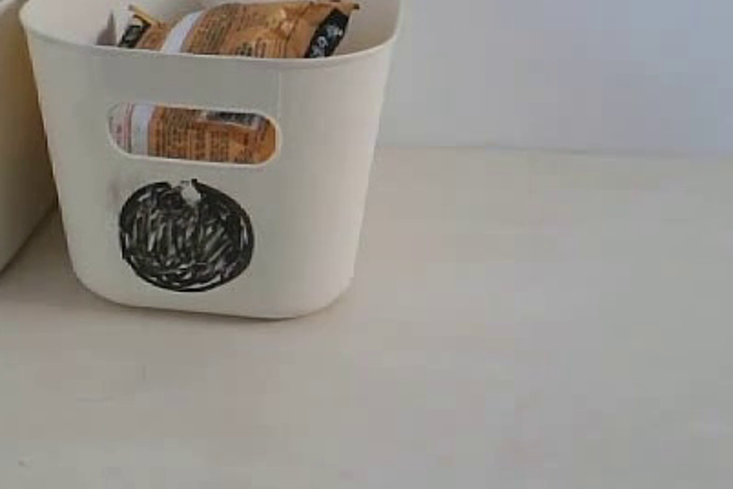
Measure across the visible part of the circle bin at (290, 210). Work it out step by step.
Physical size: about 15.6 cm
Edges: (48, 129), (378, 129)
Size in the image = 378 - 48 = 330 px
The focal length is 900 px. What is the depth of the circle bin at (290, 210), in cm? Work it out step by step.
Distance from the camera = focal length * physical size / size in the image = 900 * 15.6 / 330 = 42.5 cm
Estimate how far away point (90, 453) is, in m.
0.392
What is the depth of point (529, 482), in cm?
38.6
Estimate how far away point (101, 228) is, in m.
0.450
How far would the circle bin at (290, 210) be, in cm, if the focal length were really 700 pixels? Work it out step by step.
Distance from the camera = focal length * physical size / size in the image = 700 * 15.6 / 330 = 33.1 cm
